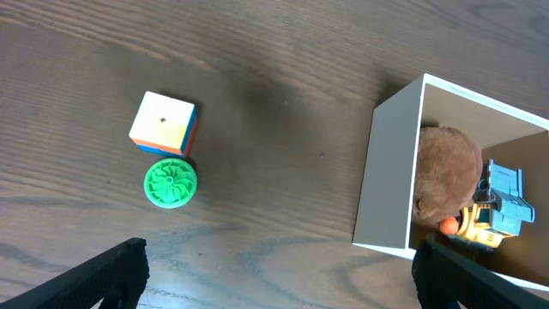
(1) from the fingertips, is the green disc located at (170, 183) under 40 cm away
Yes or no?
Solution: yes
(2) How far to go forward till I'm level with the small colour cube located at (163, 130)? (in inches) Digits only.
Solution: 7.2
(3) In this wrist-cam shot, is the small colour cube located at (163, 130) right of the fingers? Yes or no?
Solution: no
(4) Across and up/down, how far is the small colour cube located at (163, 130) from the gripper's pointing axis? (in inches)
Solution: left: 4.3, down: 1.0
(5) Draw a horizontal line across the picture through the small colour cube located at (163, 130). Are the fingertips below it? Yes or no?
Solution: yes
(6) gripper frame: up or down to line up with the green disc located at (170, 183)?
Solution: down
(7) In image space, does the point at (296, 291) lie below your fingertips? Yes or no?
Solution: yes
